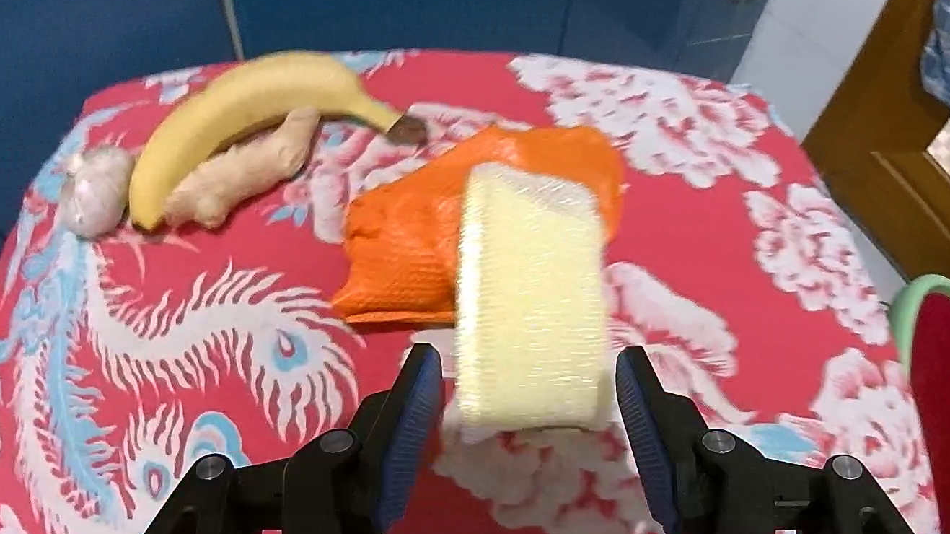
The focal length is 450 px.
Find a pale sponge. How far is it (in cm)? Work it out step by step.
Position in the image: (532, 308)
Edges: (533, 174), (533, 427)
Span in pixels = 427 - 174 = 253 px
Physical span ~ 8.0 cm
Distance = focal length * physical span / span in pixels = 450 * 8.0 / 253 = 14.2 cm
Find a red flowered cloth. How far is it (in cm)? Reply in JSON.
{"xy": [736, 327], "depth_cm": 18.3}
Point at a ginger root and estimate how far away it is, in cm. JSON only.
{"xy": [244, 172], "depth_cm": 17.3}
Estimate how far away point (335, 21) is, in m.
0.412
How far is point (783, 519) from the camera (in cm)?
6.3
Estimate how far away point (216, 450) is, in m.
0.118
